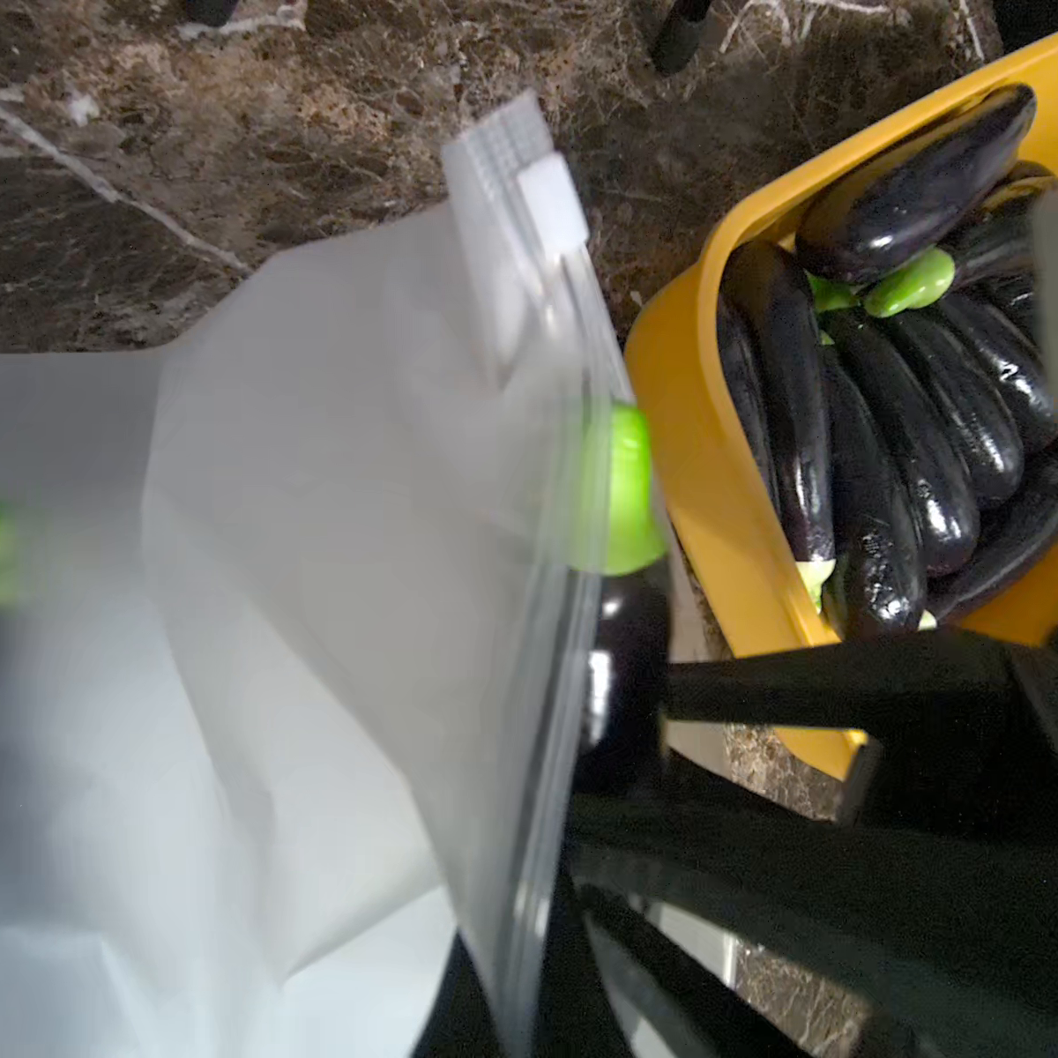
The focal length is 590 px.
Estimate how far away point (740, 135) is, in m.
0.300
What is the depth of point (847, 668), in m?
0.099
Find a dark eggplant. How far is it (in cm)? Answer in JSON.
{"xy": [909, 424], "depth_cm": 27.4}
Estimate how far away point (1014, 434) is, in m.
0.301
